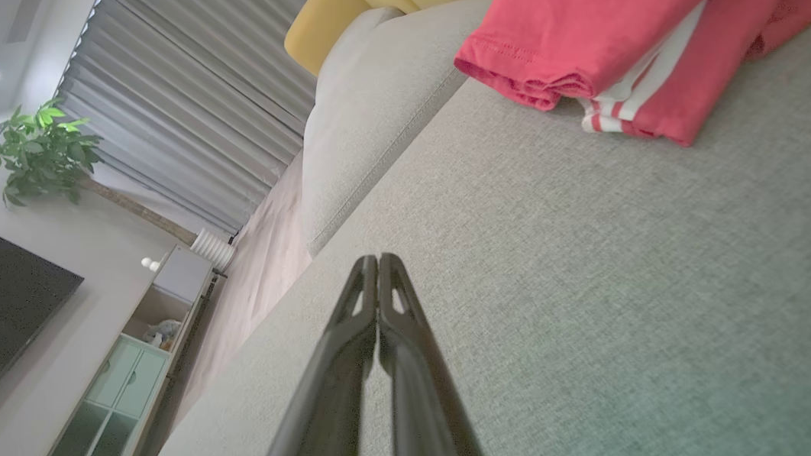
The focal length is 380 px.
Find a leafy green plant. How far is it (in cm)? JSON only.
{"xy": [40, 153], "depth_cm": 267.9}
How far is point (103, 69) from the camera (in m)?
3.247
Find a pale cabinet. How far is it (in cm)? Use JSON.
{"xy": [143, 358], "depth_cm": 217.4}
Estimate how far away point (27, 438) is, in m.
1.830
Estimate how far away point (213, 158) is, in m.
3.742
